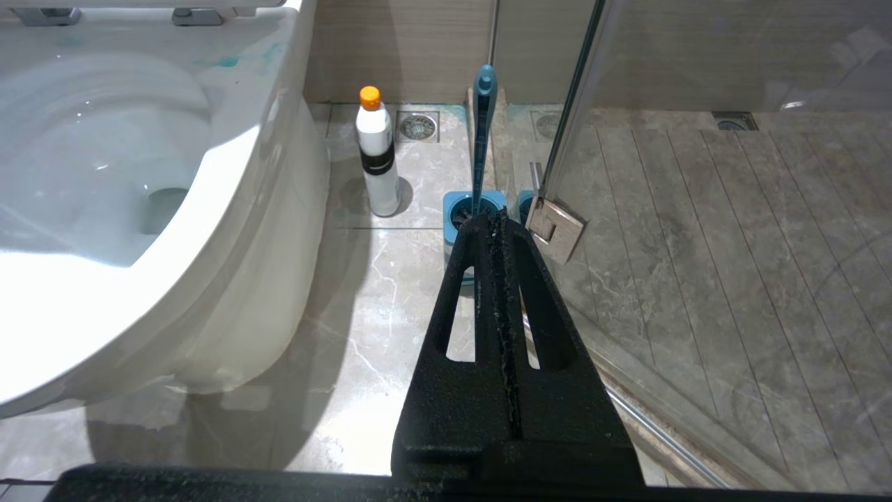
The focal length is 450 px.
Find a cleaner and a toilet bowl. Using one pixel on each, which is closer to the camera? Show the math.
Cleaner: at (373, 119), depth ≈ 66.5 cm
Toilet bowl: at (165, 154), depth ≈ 60.5 cm
Comparison: 60.5 < 66.5
Closer to the camera: toilet bowl
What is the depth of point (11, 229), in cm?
48.1
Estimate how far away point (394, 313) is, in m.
0.741
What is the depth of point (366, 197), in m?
0.849
